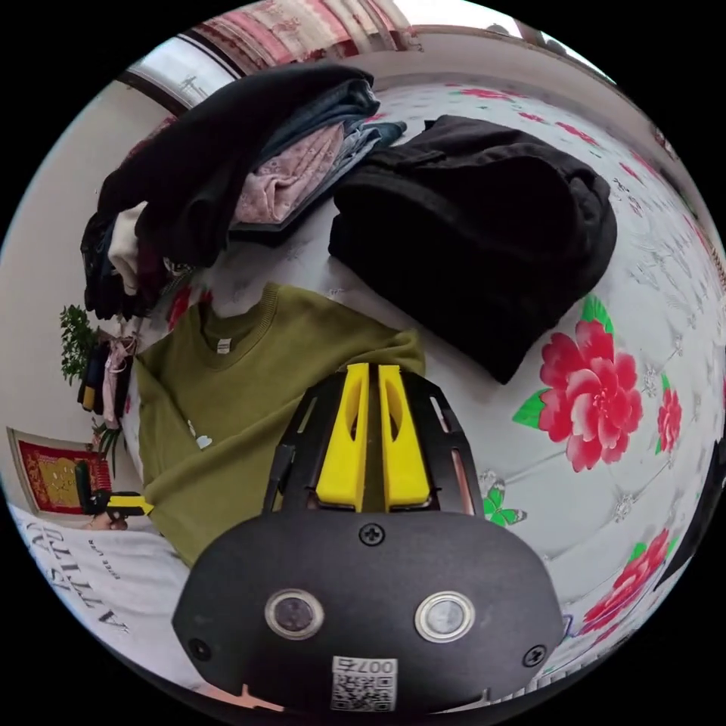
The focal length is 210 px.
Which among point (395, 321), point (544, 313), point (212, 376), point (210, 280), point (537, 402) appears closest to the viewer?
point (544, 313)

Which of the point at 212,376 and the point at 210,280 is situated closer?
the point at 212,376

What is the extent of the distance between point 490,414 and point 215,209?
0.294 meters

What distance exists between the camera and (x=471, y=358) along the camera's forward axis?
157mm

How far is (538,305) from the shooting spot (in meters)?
0.095

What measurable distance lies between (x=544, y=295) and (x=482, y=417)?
0.319 ft

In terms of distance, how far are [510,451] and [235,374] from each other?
0.288m

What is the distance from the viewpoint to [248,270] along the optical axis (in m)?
0.280

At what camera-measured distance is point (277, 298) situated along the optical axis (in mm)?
212

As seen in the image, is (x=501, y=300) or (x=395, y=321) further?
(x=395, y=321)

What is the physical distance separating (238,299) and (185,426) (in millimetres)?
209

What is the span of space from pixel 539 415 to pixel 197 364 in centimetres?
41.8

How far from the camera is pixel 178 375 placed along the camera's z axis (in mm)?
280

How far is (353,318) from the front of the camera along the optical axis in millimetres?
190

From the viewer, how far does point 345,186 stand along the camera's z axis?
4.85 inches

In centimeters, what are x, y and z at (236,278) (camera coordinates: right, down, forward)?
(-20.9, -14.9, 28.9)

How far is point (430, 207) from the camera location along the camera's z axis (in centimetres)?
10.6

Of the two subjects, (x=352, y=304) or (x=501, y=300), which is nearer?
(x=501, y=300)

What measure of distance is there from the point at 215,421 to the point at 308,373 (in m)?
0.156

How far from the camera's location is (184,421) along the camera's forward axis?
252 mm

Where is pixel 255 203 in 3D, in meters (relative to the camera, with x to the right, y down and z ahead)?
(-0.107, -0.162, 0.151)

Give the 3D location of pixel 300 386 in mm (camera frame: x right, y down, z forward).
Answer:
(-61, 15, 193)

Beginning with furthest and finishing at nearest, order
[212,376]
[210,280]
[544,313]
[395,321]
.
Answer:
[210,280] → [212,376] → [395,321] → [544,313]
